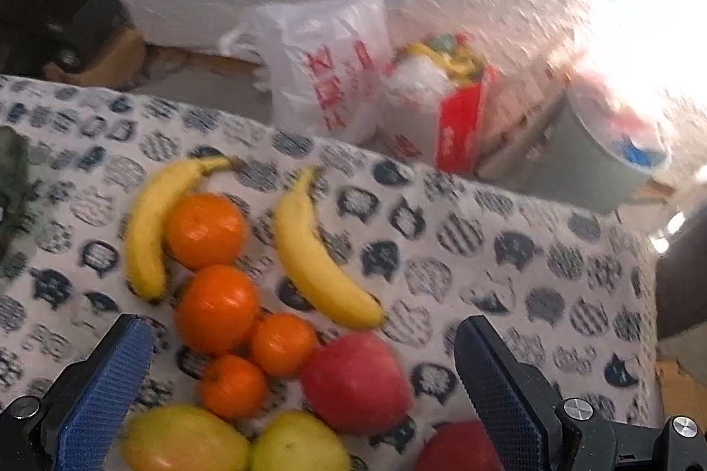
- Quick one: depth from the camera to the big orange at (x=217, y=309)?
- 281 mm.
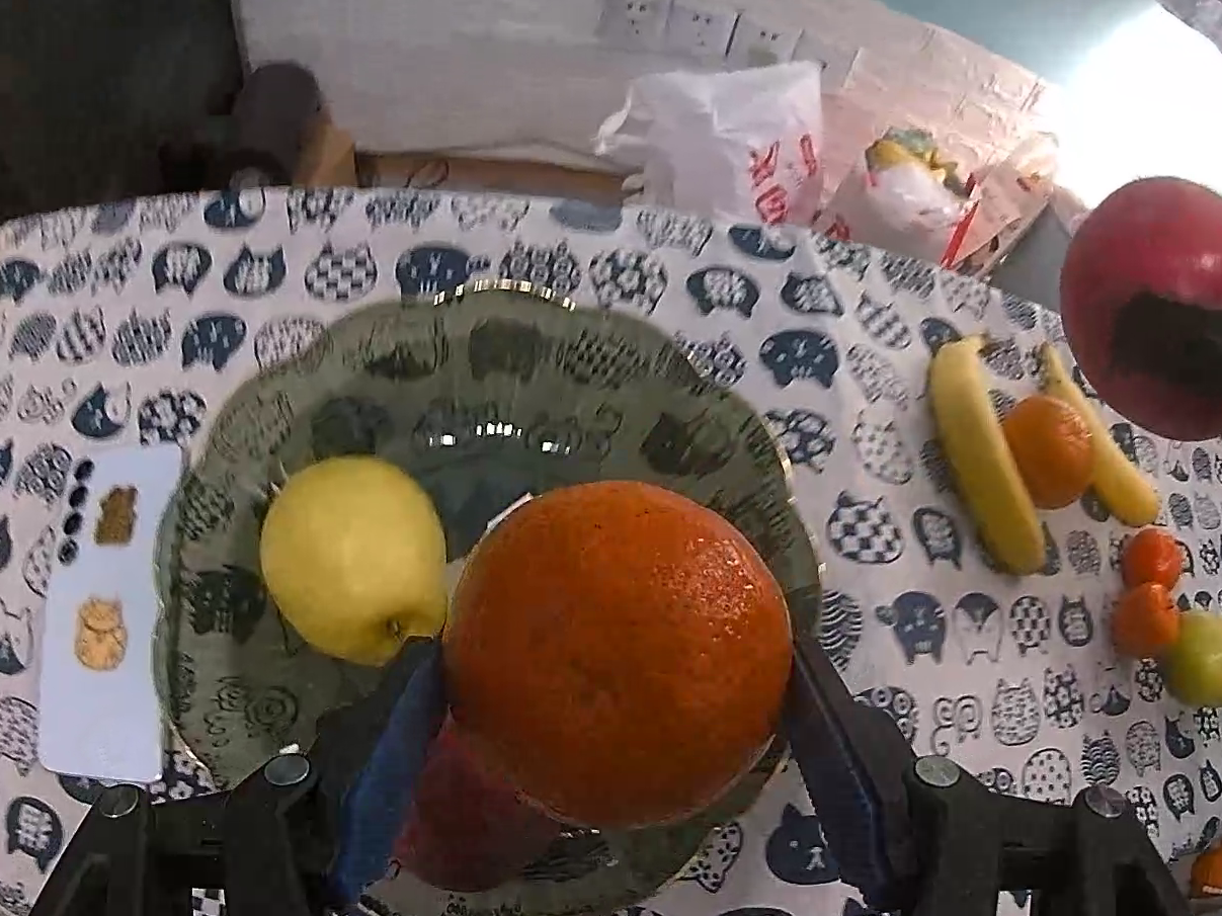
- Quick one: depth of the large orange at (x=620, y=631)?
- 95 mm.
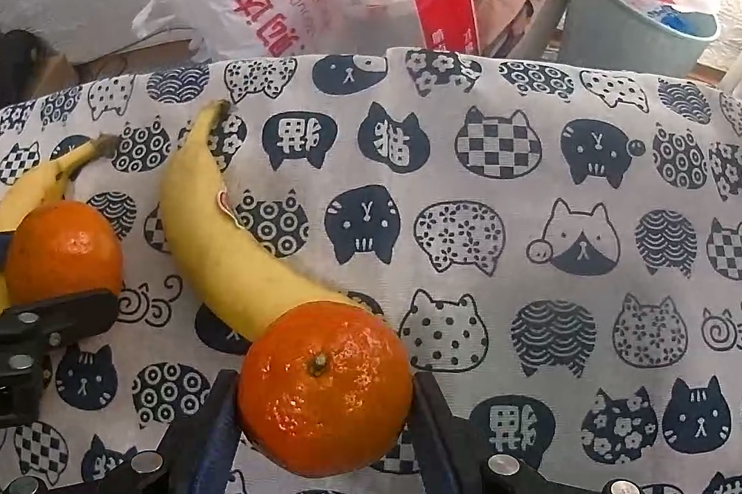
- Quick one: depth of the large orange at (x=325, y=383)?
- 93 mm.
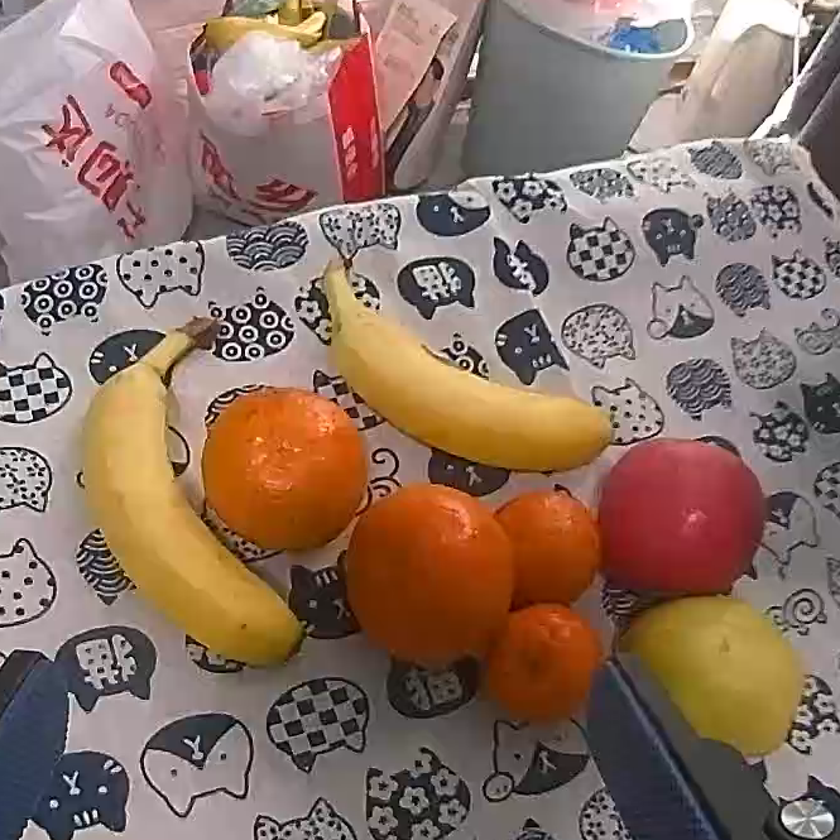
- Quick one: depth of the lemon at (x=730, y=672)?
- 249 mm.
